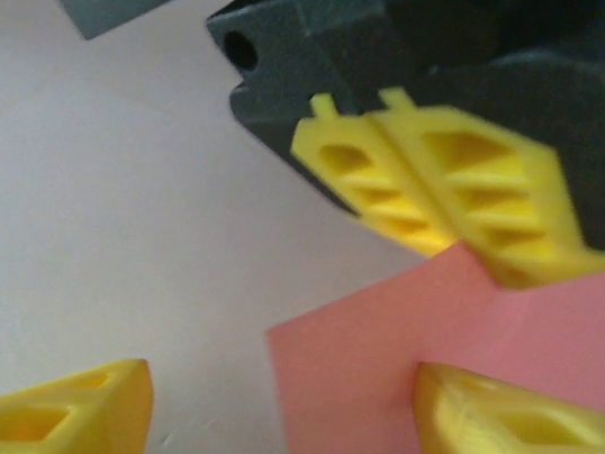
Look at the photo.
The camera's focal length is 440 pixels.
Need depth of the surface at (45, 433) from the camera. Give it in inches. roughly 2.8 inches
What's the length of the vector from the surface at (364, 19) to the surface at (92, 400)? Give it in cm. roughly 6.9 centimeters
